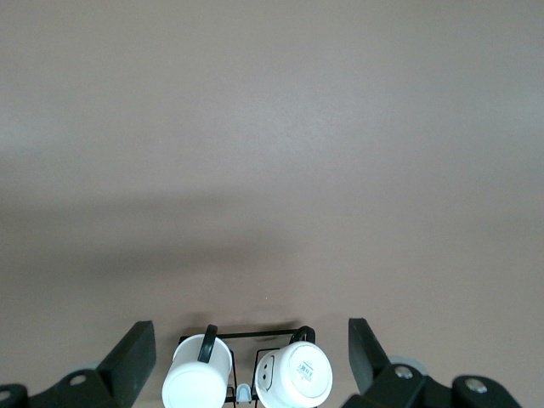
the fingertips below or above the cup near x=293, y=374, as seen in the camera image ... above
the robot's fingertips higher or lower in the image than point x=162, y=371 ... higher
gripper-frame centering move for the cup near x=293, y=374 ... right 41 mm, then down 211 mm
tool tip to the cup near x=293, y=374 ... 348 mm
